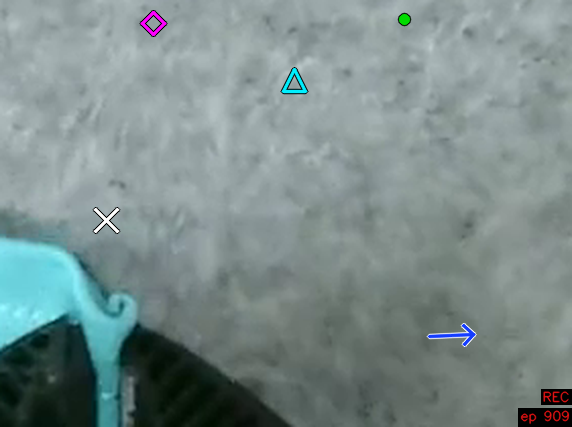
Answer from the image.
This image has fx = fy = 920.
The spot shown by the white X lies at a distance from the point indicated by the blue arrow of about 0.054 metres.
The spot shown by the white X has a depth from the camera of 0.122 metres.
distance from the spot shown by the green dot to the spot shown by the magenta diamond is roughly 0.031 metres
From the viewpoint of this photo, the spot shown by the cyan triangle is 0.118 metres away.
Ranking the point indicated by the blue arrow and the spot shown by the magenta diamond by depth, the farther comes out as the point indicated by the blue arrow.
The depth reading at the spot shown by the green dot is 0.117 metres.
